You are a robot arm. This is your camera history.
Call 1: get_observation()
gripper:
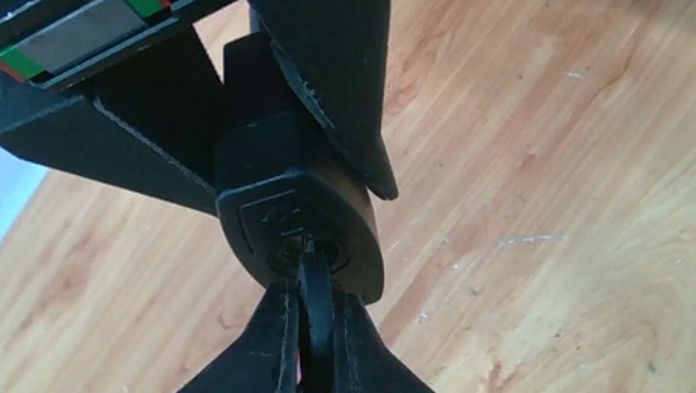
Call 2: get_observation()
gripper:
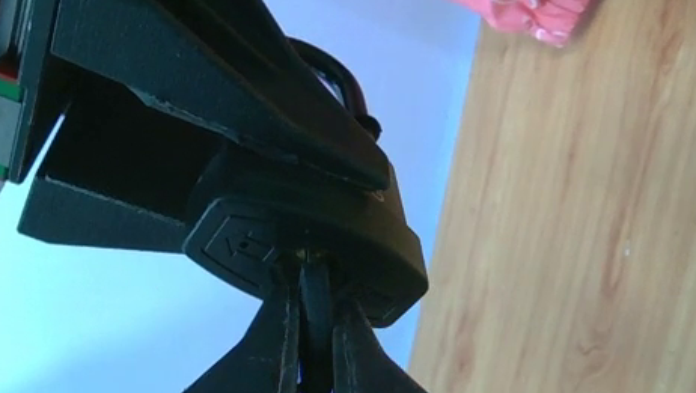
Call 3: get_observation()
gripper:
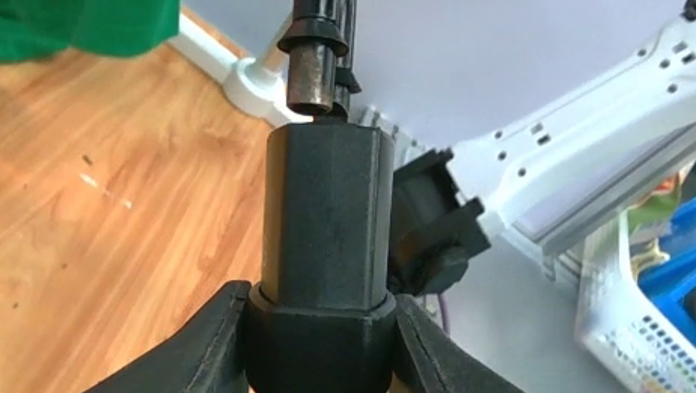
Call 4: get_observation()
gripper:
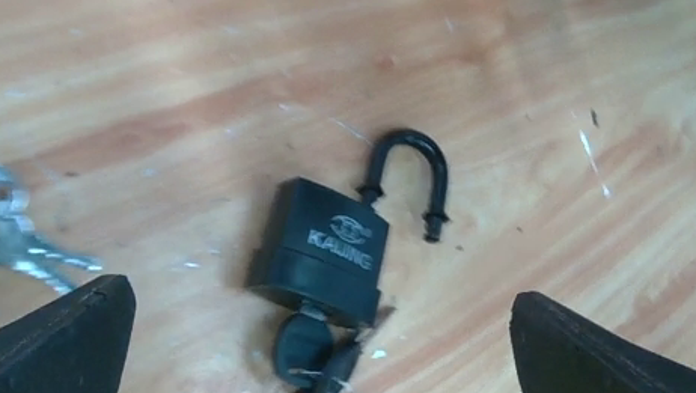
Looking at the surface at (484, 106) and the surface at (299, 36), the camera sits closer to the surface at (299, 36).
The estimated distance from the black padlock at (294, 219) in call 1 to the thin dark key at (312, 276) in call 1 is 1.2 centimeters.
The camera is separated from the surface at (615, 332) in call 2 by 37.0 centimeters.
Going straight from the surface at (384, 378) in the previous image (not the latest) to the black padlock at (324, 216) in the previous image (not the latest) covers 3.0 centimeters.
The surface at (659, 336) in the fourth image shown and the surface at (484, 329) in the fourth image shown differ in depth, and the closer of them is the surface at (484, 329) in the fourth image shown.
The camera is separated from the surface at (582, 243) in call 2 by 42.1 centimeters.
